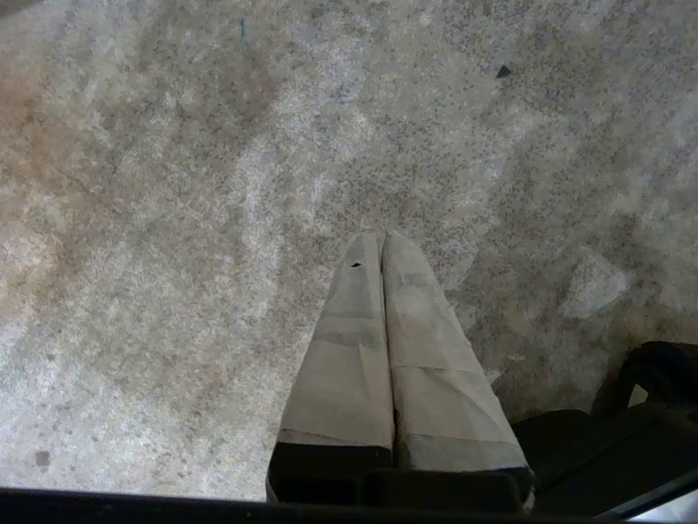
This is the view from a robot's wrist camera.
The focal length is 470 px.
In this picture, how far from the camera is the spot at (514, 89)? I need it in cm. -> 45.6 cm
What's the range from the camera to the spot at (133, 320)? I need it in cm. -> 50.6 cm
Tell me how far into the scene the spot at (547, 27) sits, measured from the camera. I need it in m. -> 0.443 m
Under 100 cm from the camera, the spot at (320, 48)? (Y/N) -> Y
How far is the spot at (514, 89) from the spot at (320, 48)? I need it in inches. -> 7.4 in
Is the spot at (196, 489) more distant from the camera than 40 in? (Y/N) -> N
